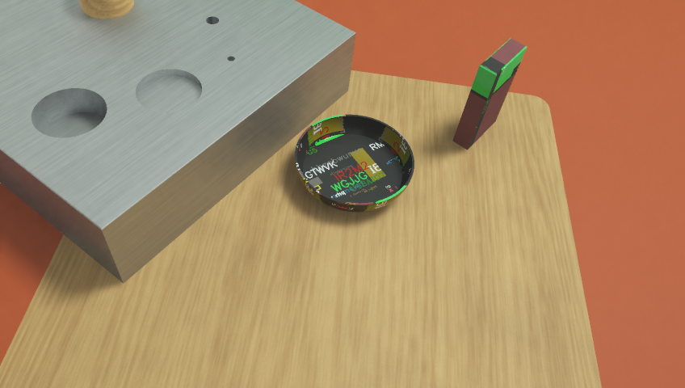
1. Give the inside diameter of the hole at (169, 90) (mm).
39
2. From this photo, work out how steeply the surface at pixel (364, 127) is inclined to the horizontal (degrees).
70
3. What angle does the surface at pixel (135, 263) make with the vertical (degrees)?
0
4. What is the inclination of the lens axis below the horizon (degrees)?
52
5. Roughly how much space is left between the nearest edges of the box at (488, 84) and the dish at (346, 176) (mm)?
44
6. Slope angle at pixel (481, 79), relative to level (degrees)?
90
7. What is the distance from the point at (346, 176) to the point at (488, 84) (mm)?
109
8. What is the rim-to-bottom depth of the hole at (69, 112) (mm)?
20
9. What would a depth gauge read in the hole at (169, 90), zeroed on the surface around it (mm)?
5
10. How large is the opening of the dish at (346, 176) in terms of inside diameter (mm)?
76
